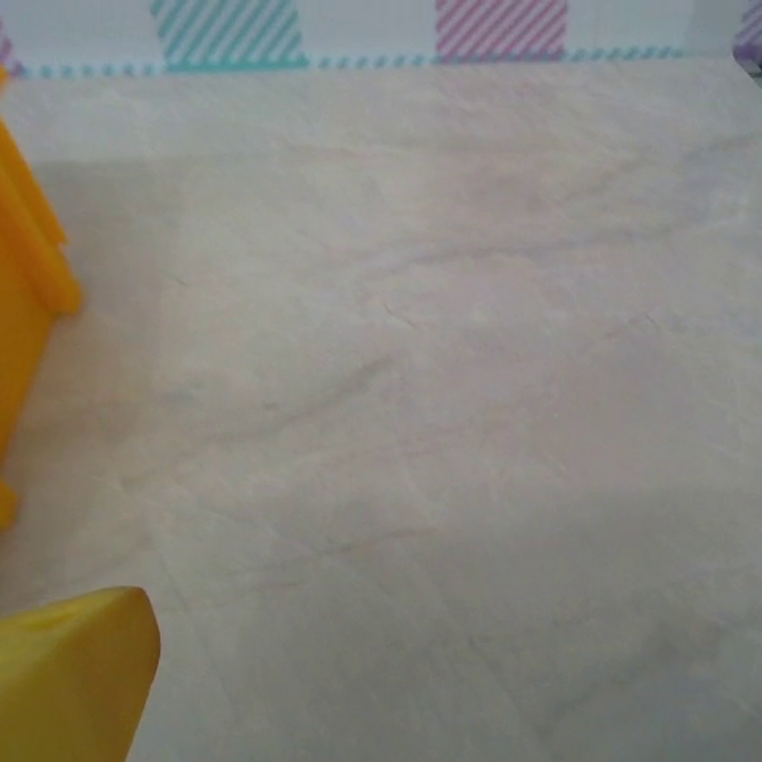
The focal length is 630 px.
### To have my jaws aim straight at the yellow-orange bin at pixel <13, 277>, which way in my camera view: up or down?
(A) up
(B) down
A

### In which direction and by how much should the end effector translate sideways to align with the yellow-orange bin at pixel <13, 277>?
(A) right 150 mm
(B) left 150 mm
B

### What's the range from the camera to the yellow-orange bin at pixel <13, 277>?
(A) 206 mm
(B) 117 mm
A

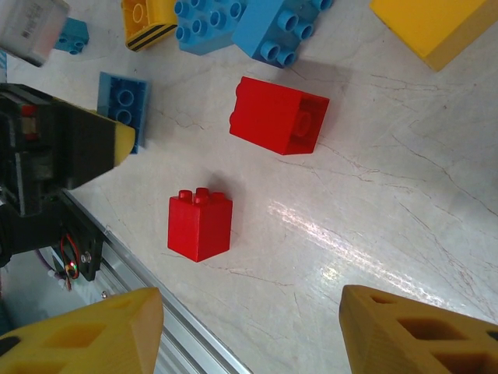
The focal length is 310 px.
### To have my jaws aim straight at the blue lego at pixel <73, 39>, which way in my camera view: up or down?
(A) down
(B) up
B

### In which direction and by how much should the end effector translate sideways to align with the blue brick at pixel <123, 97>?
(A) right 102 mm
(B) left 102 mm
B

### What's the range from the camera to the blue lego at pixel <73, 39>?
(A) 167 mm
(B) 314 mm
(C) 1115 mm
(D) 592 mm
B

